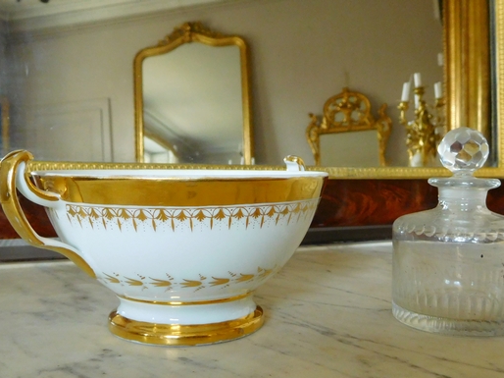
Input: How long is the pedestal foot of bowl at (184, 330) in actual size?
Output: I'd guess 83 millimetres.
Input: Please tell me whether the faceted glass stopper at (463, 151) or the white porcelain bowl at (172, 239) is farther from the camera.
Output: The faceted glass stopper, I'd say.
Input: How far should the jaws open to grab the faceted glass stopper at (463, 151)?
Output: Just about 29 millimetres.
